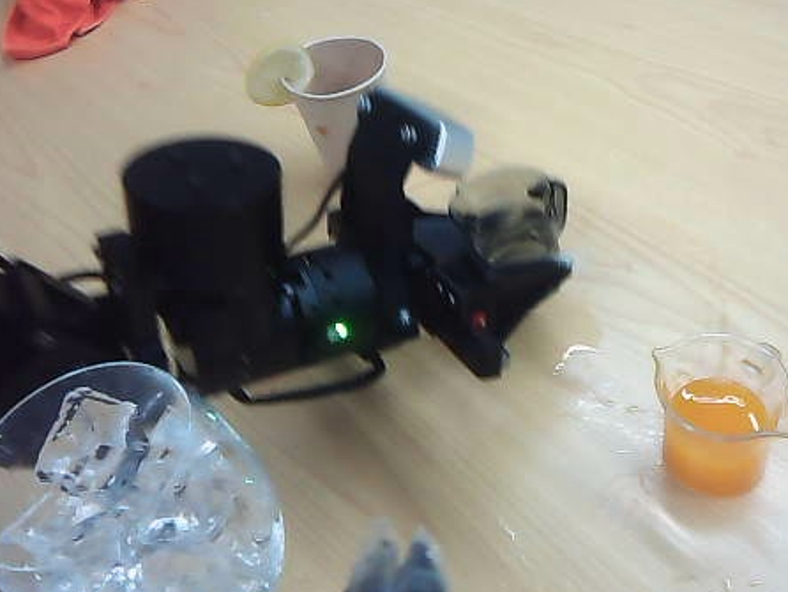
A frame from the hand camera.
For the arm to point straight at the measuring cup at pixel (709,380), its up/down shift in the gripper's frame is 7.2 inches down.
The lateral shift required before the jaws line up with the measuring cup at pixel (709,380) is 4.7 inches right.
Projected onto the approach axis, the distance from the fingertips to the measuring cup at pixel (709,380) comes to 9.6 inches.
